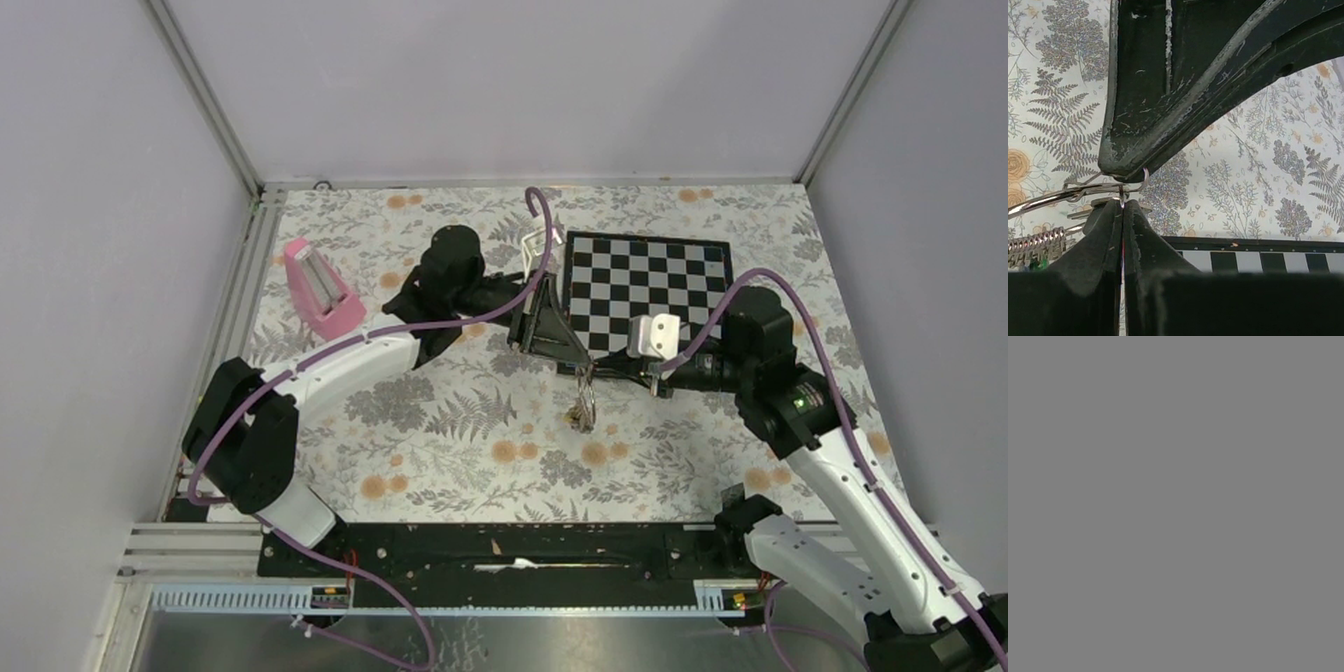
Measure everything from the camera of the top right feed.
> Which one is more in the foreground, the spot at pixel [1187, 228] or the spot at pixel [1223, 104]?
The spot at pixel [1223, 104]
> Find the real distance, not the image one, between the spot at pixel [1223, 167] and the spot at pixel [1171, 74].
0.394 metres
> Which is farther from the spot the photo was taken from, the spot at pixel [1223, 167] or the spot at pixel [1305, 19]?
The spot at pixel [1223, 167]
> Check which of the spot at pixel [1171, 74] and the spot at pixel [1026, 172] is farther from the camera.
The spot at pixel [1026, 172]
> More than 0.08 metres between the camera and the spot at pixel [1193, 56]? Return a boolean.
True
> Compute the norm of the vector from the spot at pixel [1026, 172] to the spot at pixel [1187, 228].
0.205 metres
